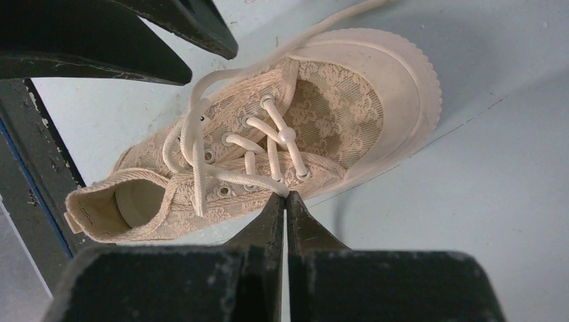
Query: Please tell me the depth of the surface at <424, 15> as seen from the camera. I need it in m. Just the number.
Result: 0.179
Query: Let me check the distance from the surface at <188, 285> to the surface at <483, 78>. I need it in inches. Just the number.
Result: 8.1
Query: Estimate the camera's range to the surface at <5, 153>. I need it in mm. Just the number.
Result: 314
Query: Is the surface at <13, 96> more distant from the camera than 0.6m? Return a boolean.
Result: false
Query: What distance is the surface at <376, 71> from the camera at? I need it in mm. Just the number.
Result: 148
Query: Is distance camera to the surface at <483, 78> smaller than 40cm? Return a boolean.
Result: true
